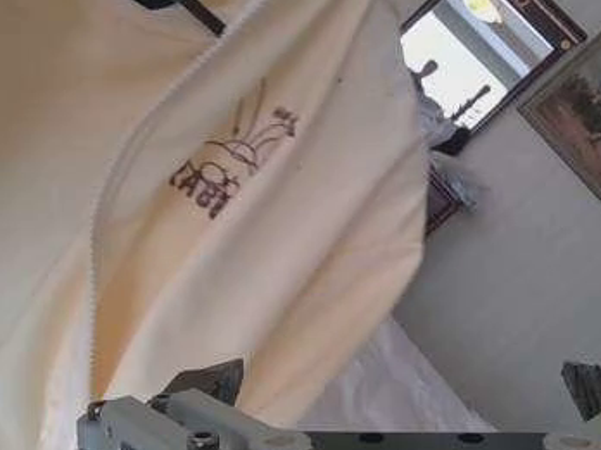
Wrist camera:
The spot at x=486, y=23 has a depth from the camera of 3.46 m.
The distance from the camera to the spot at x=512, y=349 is 3.52 m.
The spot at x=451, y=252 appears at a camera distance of 3.60 m.
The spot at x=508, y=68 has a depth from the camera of 3.44 m.
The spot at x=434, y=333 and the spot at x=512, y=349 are 0.42 m apart.
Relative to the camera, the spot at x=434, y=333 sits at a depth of 3.64 m.
